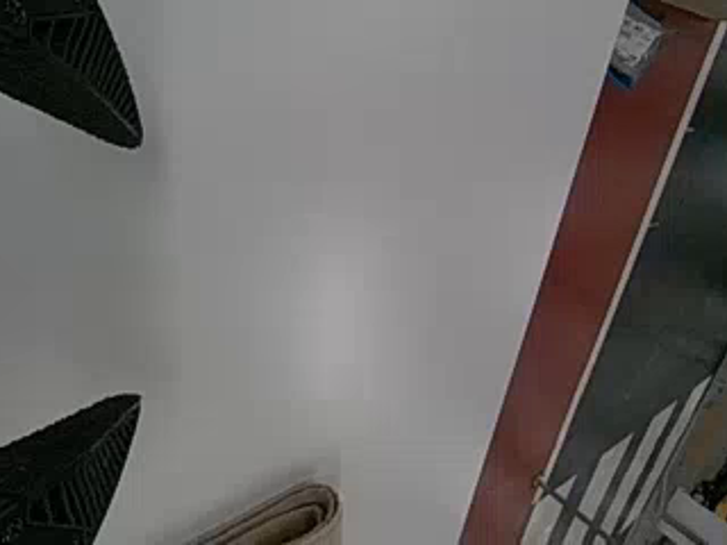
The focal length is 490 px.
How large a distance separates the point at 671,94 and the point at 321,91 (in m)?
2.616

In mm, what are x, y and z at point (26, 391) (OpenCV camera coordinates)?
(-161, 57, 224)

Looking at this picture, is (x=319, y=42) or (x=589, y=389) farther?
(x=589, y=389)

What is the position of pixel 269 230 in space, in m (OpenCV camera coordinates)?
(-0.054, -0.024, 0.274)

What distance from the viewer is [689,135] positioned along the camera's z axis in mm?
2600

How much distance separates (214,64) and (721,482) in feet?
29.056

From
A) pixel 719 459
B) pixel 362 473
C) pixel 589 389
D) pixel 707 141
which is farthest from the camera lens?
pixel 719 459

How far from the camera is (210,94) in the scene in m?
0.223

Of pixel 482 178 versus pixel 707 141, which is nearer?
pixel 482 178

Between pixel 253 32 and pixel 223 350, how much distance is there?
17.4 cm

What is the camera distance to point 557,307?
8.064ft

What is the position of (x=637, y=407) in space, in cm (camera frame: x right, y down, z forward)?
(222.1, 110.4, 411.8)

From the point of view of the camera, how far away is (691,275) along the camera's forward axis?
3.633m

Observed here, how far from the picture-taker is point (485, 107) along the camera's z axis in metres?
0.345

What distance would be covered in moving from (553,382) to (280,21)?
289.0 cm

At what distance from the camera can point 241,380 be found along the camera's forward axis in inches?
12.07

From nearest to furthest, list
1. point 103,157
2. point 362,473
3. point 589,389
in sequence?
point 103,157 → point 362,473 → point 589,389

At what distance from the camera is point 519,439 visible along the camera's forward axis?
9.246 feet

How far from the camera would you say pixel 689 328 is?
4134mm

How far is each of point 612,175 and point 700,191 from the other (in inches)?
46.97

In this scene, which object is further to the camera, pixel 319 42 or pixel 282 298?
pixel 282 298

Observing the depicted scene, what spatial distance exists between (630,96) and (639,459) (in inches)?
159.51

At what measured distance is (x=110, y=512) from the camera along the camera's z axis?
0.931 feet
